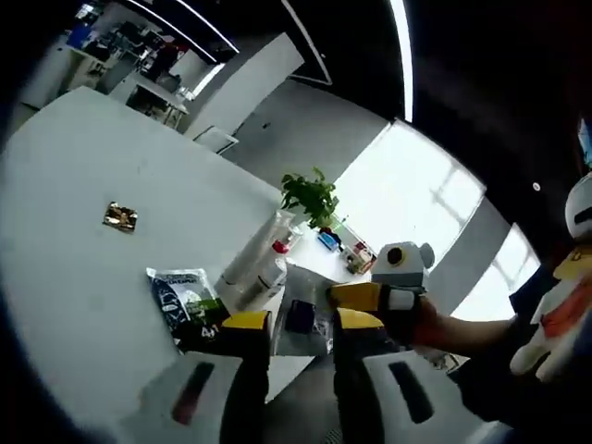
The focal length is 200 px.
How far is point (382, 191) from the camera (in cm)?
246.2
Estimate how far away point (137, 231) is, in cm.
25.1
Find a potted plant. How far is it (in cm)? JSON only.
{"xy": [311, 199], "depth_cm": 107.0}
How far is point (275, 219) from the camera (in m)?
0.272
